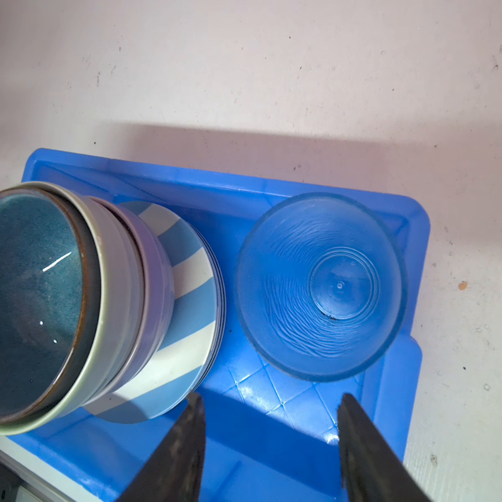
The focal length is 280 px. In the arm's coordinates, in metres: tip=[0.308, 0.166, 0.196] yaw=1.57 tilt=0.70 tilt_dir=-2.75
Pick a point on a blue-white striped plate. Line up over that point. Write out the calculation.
Blue-white striped plate: pixel (175, 370)
Spot straight below the gripper: (294, 380)
Offset right in the picture: about -0.136 m
Offset up in the picture: about -0.024 m (as if seen from straight overhead; perspective puts the point's pixel above the landing spot)
Picture right, in the arm's axes = (cos(yaw), sin(yaw)) = (cos(1.57), sin(1.57)) = (0.001, 1.000)
Picture up, in the arm's axes = (-sin(yaw), cos(yaw)) = (-1.000, 0.001)
Move = offset right * picture right + offset up * picture up = -0.136 * (0.001, 1.000) + (-0.024) * (-1.000, 0.001) = (0.024, -0.136) m
Goal = tip + move = (0.308, 0.166) + (0.024, -0.136) = (0.332, 0.030) m
Length of the move = sqrt(0.024^2 + (-0.136)^2) = 0.138 m
Lined up already (within 0.02 m)? 0.138 >= 0.02, so no
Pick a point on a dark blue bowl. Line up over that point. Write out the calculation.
Dark blue bowl: pixel (19, 277)
Spot straight below the gripper: (294, 380)
Offset right in the picture: about -0.240 m
Offset up in the picture: about 0.054 m
Picture right, in the arm's axes = (cos(yaw), sin(yaw)) = (cos(1.57), sin(1.57)) = (0.001, 1.000)
Picture up, in the arm's axes = (-sin(yaw), cos(yaw)) = (-1.000, 0.001)
Move = offset right * picture right + offset up * picture up = -0.240 * (0.001, 1.000) + 0.054 * (-1.000, 0.001) = (-0.054, -0.240) m
Goal = tip + move = (0.308, 0.166) + (-0.054, -0.240) = (0.254, -0.074) m
Length of the move = sqrt((-0.054)^2 + (-0.240)^2) = 0.246 m
Lined up already (within 0.02 m)? 0.246 >= 0.02, so no
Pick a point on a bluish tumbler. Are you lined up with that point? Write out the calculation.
Bluish tumbler: pixel (320, 270)
Spot straight below the gripper: (294, 380)
Offset right in the picture: about -0.005 m (as if seen from straight overhead; perspective puts the point's pixel right of the landing spot)
Offset up in the picture: about 0.061 m
Picture right, in the arm's axes = (cos(yaw), sin(yaw)) = (cos(1.57), sin(1.57)) = (0.001, 1.000)
Picture up, in the arm's axes = (-sin(yaw), cos(yaw)) = (-1.000, 0.001)
Move = offset right * picture right + offset up * picture up = -0.005 * (0.001, 1.000) + 0.061 * (-1.000, 0.001) = (-0.061, -0.005) m
Goal = tip + move = (0.308, 0.166) + (-0.061, -0.005) = (0.247, 0.161) m
Length of the move = sqrt((-0.061)^2 + (-0.005)^2) = 0.061 m
Lined up (within 0.02 m)? 0.061 >= 0.02, so no
